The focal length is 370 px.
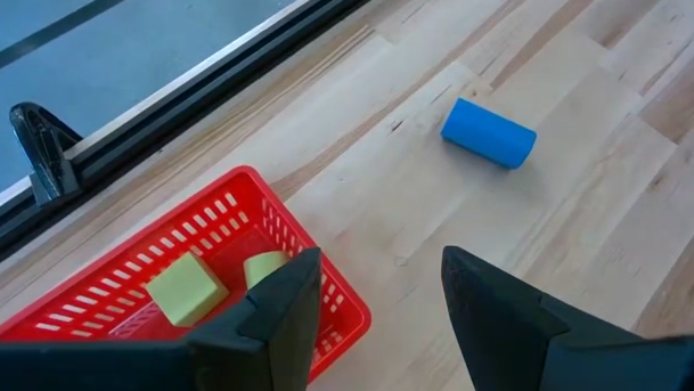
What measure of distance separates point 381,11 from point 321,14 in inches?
2.24

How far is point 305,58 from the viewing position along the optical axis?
0.311 meters

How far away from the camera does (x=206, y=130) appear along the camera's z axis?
282 millimetres

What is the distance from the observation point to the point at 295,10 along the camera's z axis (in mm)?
312

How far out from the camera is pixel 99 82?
1348 millimetres

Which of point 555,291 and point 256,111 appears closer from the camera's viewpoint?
point 555,291

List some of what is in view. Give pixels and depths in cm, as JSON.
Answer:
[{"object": "red tray", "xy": [123, 291], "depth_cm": 21.3}]

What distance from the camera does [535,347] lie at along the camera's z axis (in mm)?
61

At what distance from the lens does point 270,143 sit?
0.280 m

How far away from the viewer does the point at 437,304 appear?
24.0 cm

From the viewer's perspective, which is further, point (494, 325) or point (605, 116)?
point (605, 116)

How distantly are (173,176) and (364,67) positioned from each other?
172 millimetres

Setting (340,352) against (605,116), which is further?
(605,116)

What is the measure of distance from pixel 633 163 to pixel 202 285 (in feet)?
1.064

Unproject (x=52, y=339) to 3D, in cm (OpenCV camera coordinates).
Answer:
(-16.1, 7.9, 20.0)

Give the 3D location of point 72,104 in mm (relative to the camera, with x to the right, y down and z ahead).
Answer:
(-980, -325, 1323)

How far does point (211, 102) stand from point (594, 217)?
299mm

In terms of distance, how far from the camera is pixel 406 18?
331 mm
